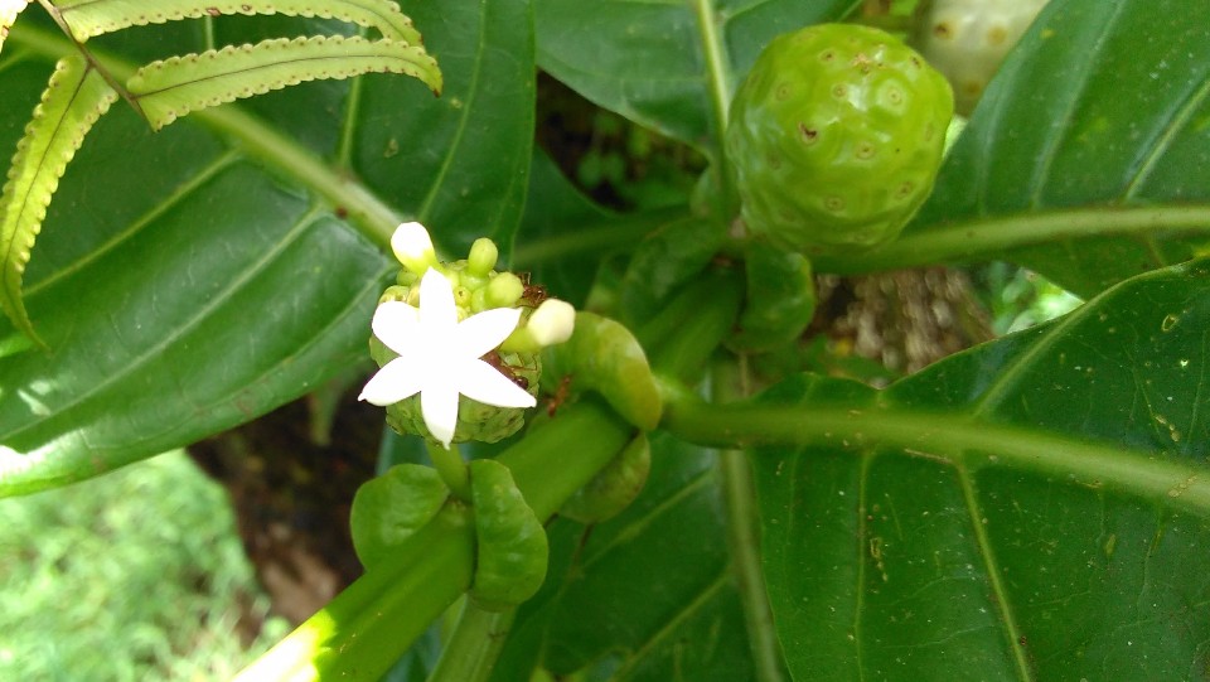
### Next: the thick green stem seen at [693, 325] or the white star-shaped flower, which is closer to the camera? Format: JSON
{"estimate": "white star-shaped flower"}

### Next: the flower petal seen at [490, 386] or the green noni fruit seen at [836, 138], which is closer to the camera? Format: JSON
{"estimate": "flower petal"}

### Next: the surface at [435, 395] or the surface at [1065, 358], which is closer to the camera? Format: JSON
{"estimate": "surface at [435, 395]"}

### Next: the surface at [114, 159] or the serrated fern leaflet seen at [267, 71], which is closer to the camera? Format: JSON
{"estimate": "serrated fern leaflet seen at [267, 71]"}

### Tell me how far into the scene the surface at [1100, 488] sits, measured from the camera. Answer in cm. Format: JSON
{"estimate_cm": 21.3}

